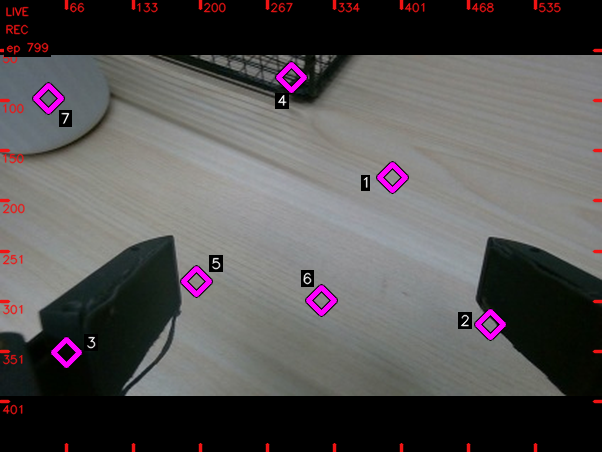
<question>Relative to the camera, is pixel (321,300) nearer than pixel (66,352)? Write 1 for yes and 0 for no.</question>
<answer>0</answer>
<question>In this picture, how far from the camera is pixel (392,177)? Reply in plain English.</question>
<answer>It's roughly 0.168 m from the lens.</answer>
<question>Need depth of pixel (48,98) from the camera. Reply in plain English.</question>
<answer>0.163 m from the camera.</answer>
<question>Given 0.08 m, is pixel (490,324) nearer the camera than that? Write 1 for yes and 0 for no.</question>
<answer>0</answer>
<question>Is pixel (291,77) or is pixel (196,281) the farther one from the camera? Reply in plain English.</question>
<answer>Pixel (291,77) sits farther back.</answer>
